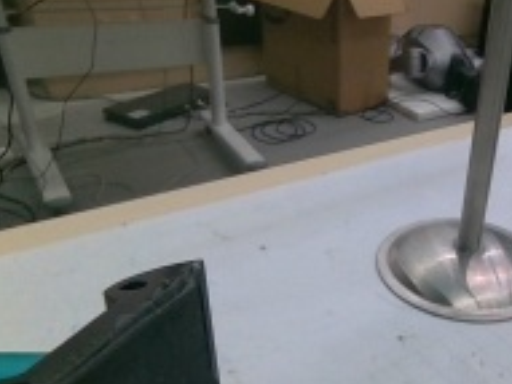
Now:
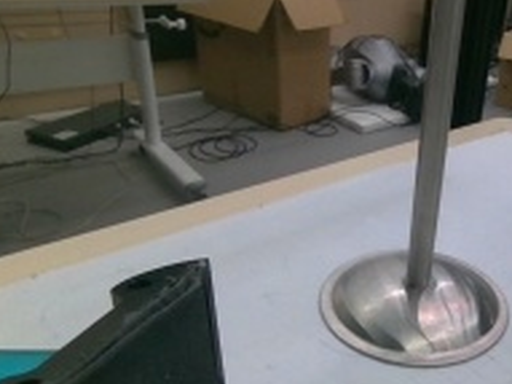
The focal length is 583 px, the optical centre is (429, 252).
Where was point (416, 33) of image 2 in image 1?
[475, 23]
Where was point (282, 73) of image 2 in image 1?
[343, 60]
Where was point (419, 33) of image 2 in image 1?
[478, 23]
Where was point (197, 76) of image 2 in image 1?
[261, 61]
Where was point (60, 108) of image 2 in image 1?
[135, 89]
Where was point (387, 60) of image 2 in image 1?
[445, 49]
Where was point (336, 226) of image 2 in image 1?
[393, 195]
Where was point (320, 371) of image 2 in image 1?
[375, 319]
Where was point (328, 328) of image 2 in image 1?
[383, 283]
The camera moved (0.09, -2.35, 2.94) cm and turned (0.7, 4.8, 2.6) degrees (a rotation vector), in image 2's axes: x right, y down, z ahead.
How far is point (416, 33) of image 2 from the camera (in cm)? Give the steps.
Match in image 1: (475, 23)
Lens distortion: small
With the camera's turn undone = (475, 23) rotated by (-0.7, -4.8, -2.6) degrees = (416, 31)
Shift in y = 31 - 33 = -2 px, too small to triangulate
Depth ≈ 330.8 cm
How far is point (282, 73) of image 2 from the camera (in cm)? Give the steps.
Match in image 1: (343, 60)
Lens distortion: small
With the camera's turn undone = (343, 60) rotated by (-0.7, -4.8, -2.6) degrees = (284, 70)
Shift in y = 70 - 73 = -3 px, too small to triangulate
Depth ≈ 222.1 cm
